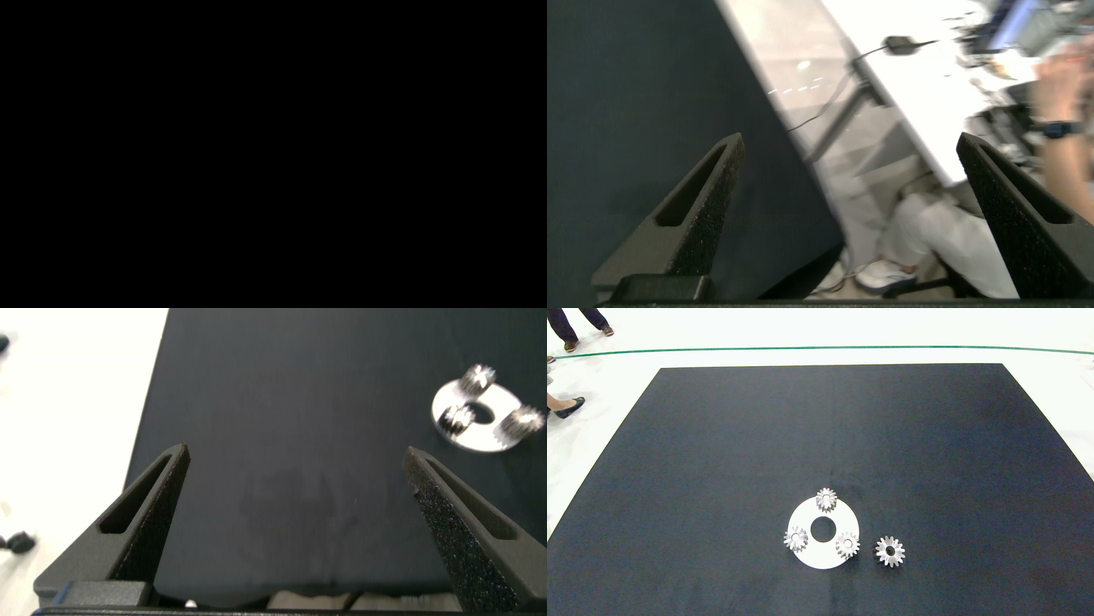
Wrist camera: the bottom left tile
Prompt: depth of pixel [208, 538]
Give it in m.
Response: Close to 0.397 metres.

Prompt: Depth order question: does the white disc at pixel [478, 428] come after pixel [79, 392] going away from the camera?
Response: no

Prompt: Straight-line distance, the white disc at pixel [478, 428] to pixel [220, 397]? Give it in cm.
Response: 44.2 centimetres

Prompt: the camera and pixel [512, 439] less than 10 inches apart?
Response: no

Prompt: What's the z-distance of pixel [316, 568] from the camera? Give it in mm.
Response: 370 millimetres from the camera.

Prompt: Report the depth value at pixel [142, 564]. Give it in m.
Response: Pixel [142, 564] sits about 0.080 metres away.

